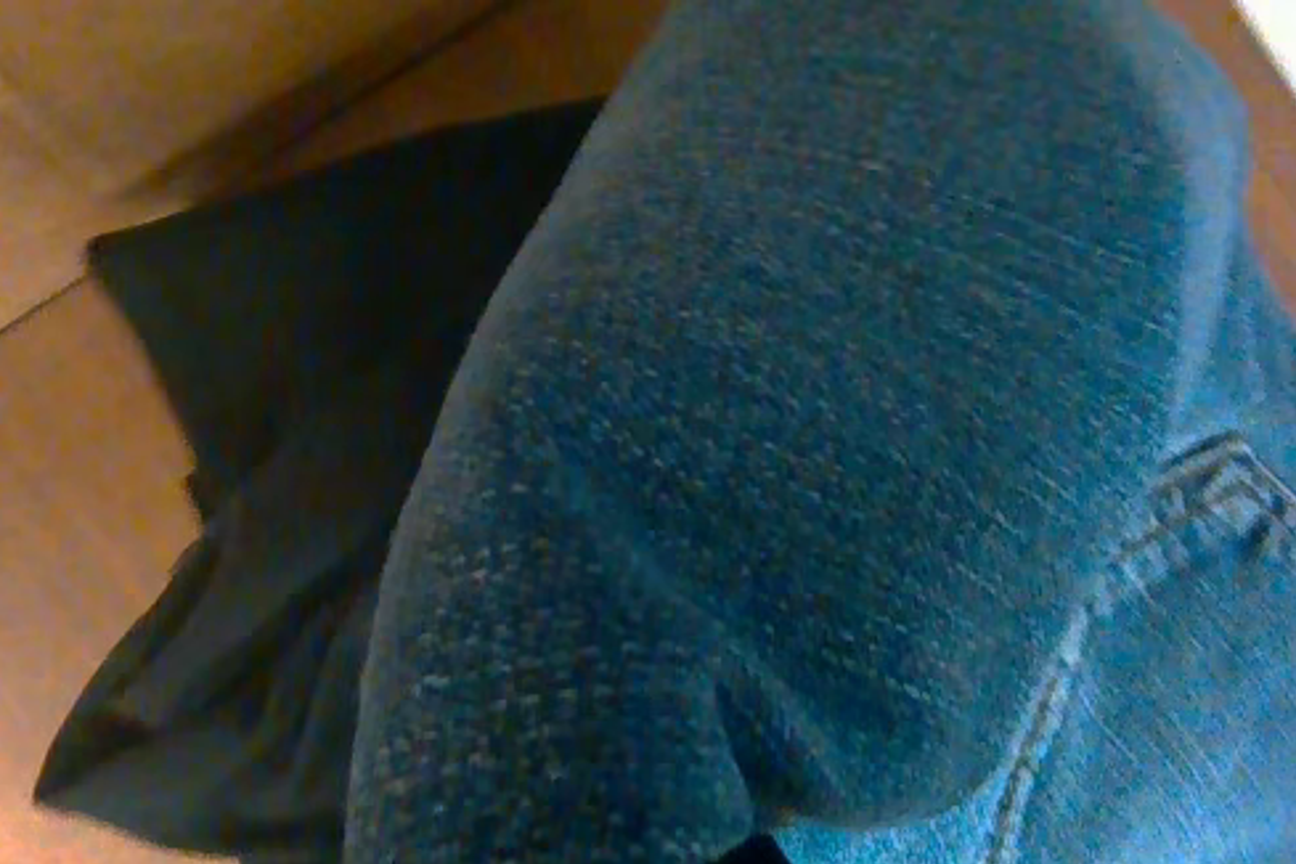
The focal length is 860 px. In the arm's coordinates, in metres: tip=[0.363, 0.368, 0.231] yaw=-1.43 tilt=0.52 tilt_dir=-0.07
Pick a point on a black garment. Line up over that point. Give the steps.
Black garment: at (300, 292)
Spot straight below the gripper: (519, 594)
Error right in the picture: about -0.074 m
Error up in the picture: about 0.101 m
Picture right, in the arm's axes = (cos(yaw), sin(yaw)) = (cos(-1.43), sin(-1.43)) = (0.140, -0.990)
Picture up, in the arm's axes = (-sin(yaw), cos(yaw)) = (0.990, 0.140)
Move = error right * picture right + error up * picture up = -0.074 * (0.140, -0.990) + 0.101 * (0.990, 0.140) = (0.090, 0.087) m
Target = tip + move = (0.363, 0.368) + (0.090, 0.087) = (0.453, 0.455) m
Distance to move = sqrt(0.090^2 + 0.087^2) = 0.125 m
Lined up to begin with (within 0.02 m)? 0.125 >= 0.02, so no
